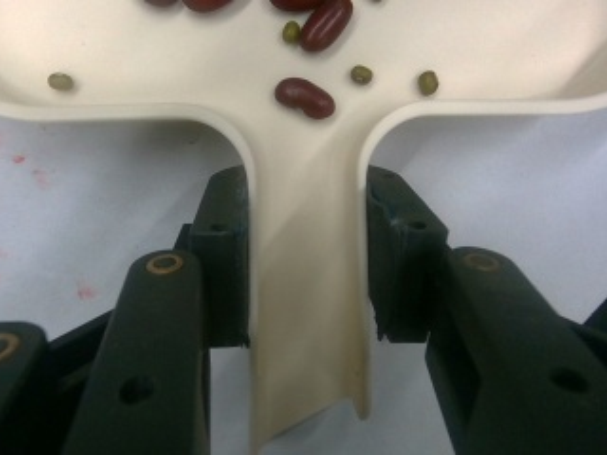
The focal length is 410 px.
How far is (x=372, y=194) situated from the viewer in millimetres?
81

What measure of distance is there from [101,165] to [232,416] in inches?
2.96

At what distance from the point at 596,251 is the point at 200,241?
0.346 feet

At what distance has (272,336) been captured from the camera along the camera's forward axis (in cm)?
9.8

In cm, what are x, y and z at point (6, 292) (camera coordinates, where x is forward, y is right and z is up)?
(10.5, -7.9, -1.8)

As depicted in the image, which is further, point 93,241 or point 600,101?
point 93,241

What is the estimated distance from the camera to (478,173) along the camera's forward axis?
109 mm

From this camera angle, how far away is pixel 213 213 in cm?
6.8

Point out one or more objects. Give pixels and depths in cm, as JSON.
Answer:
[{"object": "beans", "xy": [306, 93], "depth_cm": 9.3}, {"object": "pan", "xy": [164, 57], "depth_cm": 9.5}]

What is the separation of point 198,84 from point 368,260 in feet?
0.186

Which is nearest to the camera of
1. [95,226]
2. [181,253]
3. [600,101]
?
[181,253]

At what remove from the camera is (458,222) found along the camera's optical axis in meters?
0.110

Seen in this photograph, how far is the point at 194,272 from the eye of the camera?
5.7cm

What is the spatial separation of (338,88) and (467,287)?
5.9cm

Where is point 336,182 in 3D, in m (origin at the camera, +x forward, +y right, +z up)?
(0.097, 0.008, 0.010)

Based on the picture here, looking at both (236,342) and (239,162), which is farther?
(239,162)

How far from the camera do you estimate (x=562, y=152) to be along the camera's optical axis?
10.9 centimetres

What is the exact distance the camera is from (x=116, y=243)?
0.346 feet
